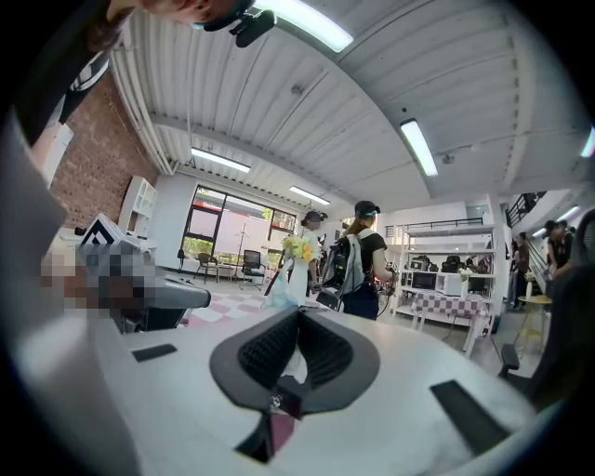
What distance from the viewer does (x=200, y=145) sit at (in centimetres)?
238.0

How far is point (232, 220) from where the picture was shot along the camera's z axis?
13.732ft

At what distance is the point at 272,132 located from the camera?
2.041 m

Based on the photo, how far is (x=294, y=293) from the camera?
63.8 centimetres

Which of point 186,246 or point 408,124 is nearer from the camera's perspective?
point 408,124

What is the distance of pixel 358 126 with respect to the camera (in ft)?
5.452

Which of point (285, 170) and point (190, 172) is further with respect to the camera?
point (190, 172)

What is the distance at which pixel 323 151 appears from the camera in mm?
2333

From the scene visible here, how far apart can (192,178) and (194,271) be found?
2738 mm

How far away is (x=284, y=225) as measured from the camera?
4.887 metres

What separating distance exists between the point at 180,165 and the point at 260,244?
346.8 centimetres

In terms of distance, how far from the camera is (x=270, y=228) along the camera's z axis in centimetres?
473.5

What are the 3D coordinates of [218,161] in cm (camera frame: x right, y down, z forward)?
(-156.4, -141.3, 236.8)

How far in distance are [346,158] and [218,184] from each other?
3.668 meters

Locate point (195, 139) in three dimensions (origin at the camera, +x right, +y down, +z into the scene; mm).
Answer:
(-2113, -1935, 2207)

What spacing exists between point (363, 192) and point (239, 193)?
373.2 centimetres

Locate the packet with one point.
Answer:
(282, 288)

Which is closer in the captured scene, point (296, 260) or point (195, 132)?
point (296, 260)
